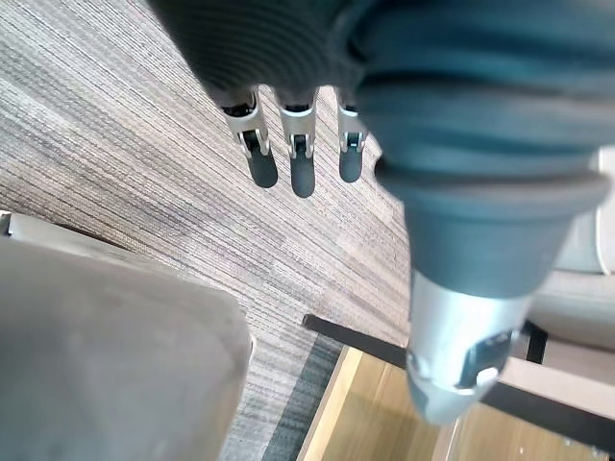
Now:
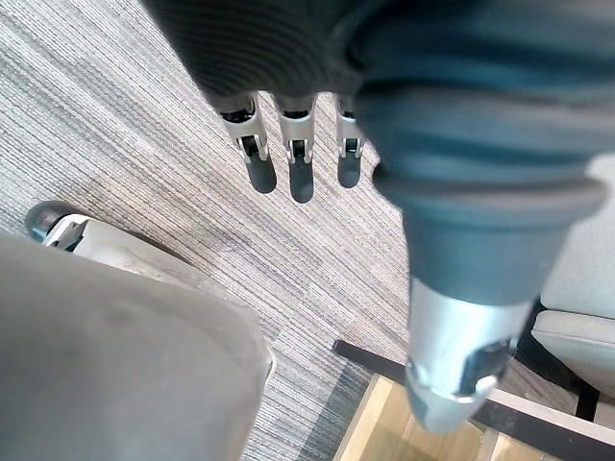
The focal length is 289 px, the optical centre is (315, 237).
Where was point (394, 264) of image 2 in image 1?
[359, 233]
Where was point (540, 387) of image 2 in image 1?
hidden
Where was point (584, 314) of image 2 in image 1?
hidden
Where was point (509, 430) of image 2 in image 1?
hidden
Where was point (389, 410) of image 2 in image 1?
[360, 378]
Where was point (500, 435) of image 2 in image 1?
hidden
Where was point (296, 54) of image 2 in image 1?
on the gripper
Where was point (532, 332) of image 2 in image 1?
hidden
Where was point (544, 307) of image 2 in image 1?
hidden
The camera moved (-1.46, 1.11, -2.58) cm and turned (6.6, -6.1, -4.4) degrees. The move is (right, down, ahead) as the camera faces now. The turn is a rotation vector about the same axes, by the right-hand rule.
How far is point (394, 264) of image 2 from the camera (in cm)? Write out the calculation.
In image 1: (359, 233)
Lens distortion: small
Corrected for the turn = (359, 233) rotated by (-6.6, 6.1, 4.4) degrees = (390, 271)
Parallax in y = 271 − 264 = 7 px, too small to triangulate
Depth ≈ 58.9 cm
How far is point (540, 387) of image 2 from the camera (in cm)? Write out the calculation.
In image 1: hidden, so can't triangulate
Depth ≈ 71.5 cm
